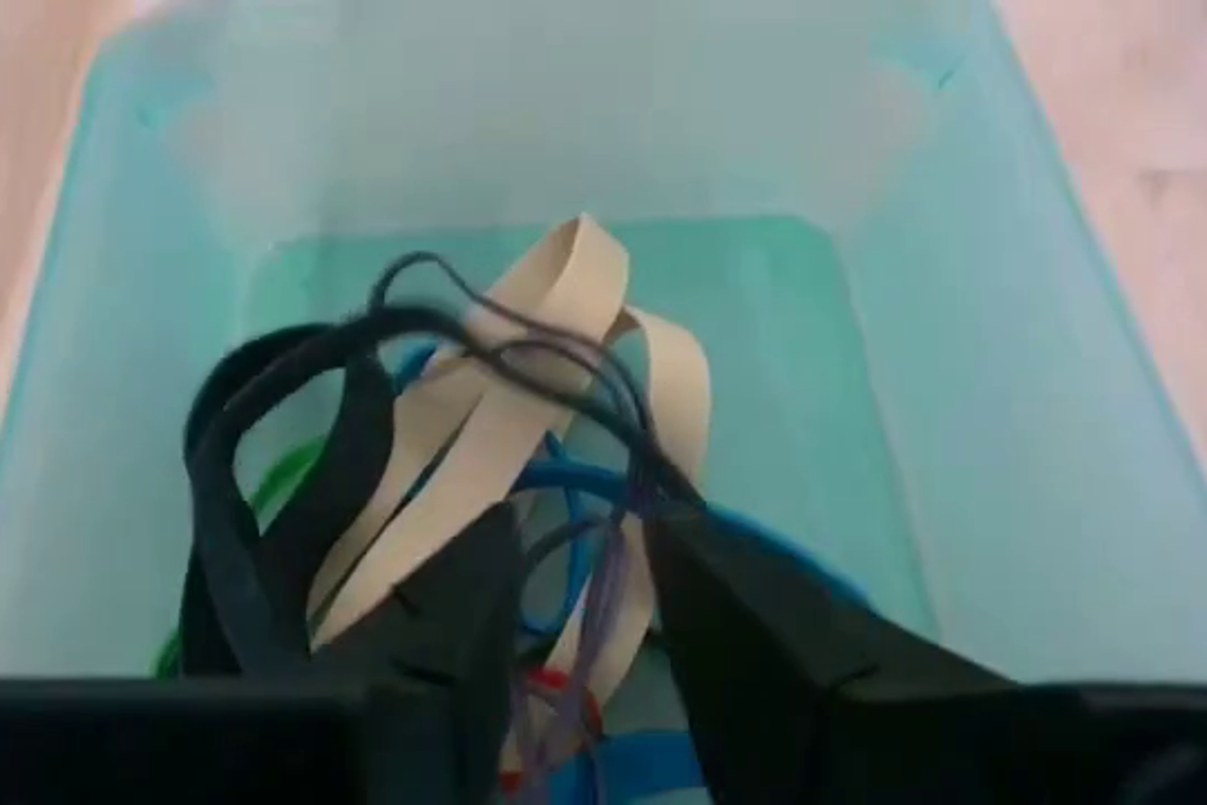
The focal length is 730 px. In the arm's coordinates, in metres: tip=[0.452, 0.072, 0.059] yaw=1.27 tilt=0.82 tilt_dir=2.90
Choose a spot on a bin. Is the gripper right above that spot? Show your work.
Bin: pixel (801, 141)
Spot straight below the gripper: (577, 594)
Offset right in the image ≈ 0.067 m
Offset up in the image ≈ 0.127 m
Image right, in the arm's axes = (cos(yaw), sin(yaw)) = (cos(1.27), sin(1.27)) = (0.296, 0.955)
Image up, in the arm's axes = (-sin(yaw), cos(yaw)) = (-0.955, 0.296)
Move = offset right × image right + offset up × image up = 0.067 × (0.296, 0.955) + 0.127 × (-0.955, 0.296) = (-0.101, 0.102) m
Target = tip + move = (0.452, 0.072) + (-0.101, 0.102) = (0.351, 0.174) m
Length of the move = √((-0.101)² + 0.102²) = 0.144 m
Lined up (within 0.02 m)? 0.144 ≥ 0.02, so no
